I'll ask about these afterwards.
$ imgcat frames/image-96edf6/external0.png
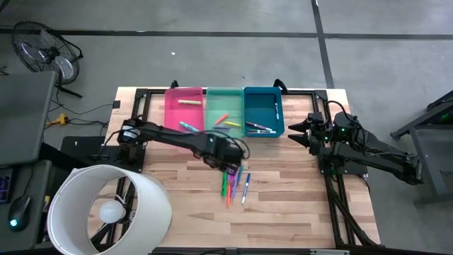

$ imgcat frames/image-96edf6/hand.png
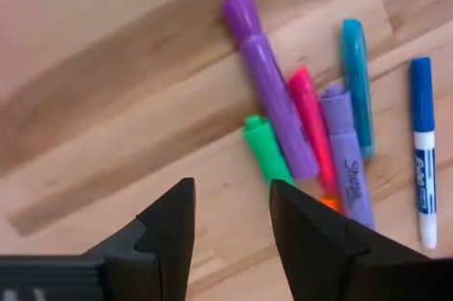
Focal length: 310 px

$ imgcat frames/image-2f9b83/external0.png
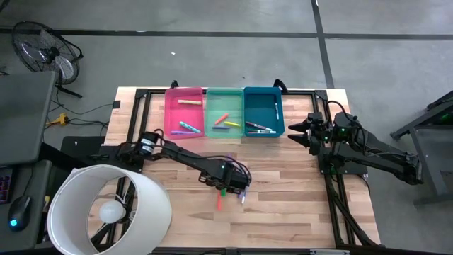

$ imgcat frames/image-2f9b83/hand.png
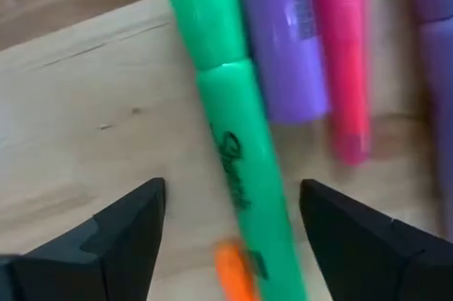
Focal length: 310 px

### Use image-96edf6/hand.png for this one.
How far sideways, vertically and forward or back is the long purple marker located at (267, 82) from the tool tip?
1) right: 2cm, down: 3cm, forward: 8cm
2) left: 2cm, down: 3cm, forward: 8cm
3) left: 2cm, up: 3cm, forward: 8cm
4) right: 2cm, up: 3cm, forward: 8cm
4) right: 2cm, up: 3cm, forward: 8cm

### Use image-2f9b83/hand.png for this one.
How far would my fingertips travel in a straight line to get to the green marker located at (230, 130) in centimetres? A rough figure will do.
3cm.

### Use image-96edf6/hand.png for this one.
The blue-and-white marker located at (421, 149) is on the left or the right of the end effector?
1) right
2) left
1) right

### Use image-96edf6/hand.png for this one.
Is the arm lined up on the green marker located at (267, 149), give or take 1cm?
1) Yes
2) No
2) No

